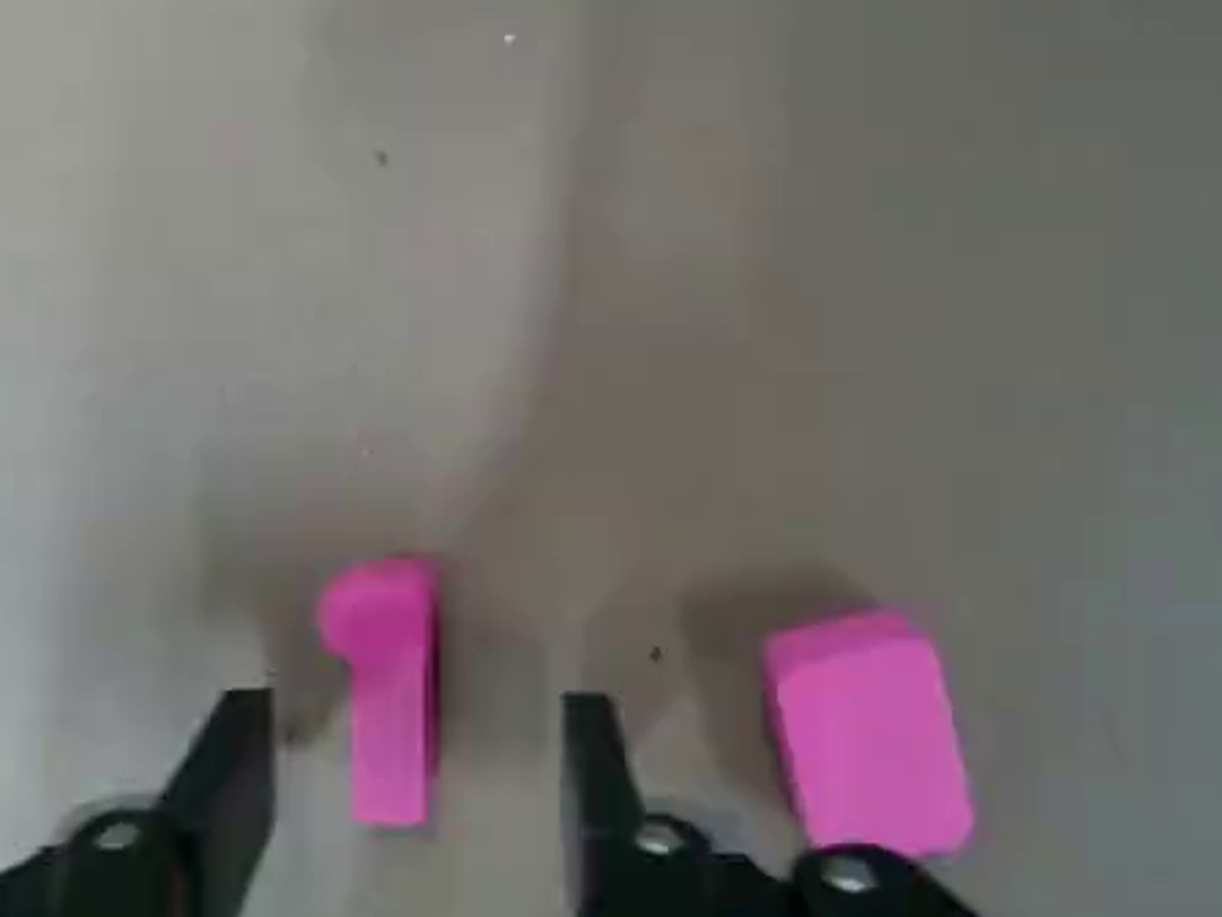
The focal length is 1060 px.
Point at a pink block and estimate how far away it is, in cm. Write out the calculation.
Position in the image: (857, 683)
Edge pixels: (784, 759), (952, 722)
Apparent span = √((952 − 784)² + (759 − 722)²) = 172 px
Physical span ≈ 2.4 cm
Distance from the camera = focal length × physical span / apparent span = 1060 × 2.4 / 172 = 14.8 cm
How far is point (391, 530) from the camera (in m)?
0.16
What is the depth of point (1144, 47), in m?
0.14
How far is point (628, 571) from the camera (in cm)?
15.9
